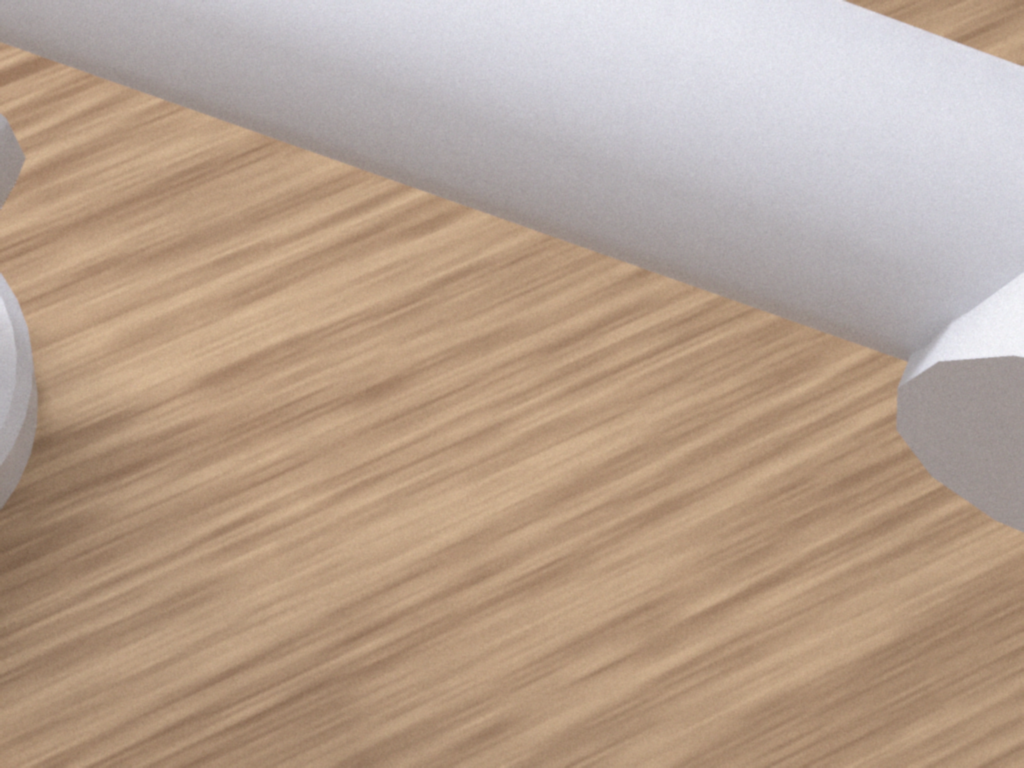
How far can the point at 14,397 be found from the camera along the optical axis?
735mm

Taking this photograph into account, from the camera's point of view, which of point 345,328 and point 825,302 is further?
point 345,328

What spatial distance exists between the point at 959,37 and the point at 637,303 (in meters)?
0.137

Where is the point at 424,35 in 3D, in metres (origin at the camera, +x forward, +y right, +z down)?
(0.480, -0.015, -0.060)

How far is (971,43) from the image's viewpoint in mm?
848

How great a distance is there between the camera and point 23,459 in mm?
754

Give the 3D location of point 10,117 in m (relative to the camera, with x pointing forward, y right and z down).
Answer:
(0.804, -0.145, -0.077)

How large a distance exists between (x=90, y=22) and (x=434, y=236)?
0.325 meters

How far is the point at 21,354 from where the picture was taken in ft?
2.430

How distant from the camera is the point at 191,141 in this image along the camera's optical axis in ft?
2.649

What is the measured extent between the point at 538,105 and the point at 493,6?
0.019 meters

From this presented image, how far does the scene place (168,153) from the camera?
2.642 ft

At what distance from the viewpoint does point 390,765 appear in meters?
0.744

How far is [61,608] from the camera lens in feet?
2.462

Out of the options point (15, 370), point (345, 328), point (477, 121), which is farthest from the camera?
point (345, 328)

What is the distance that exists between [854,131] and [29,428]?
0.328 metres

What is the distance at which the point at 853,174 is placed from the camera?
1.606 feet

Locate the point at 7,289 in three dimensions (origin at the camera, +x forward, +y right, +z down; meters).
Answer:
(0.749, -0.136, -0.025)

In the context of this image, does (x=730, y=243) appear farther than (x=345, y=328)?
No

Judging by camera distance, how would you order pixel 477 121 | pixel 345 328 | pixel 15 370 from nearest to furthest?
pixel 477 121, pixel 15 370, pixel 345 328

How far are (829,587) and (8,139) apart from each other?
264 millimetres

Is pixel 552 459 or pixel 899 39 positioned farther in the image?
pixel 552 459

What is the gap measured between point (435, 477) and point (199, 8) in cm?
31.3
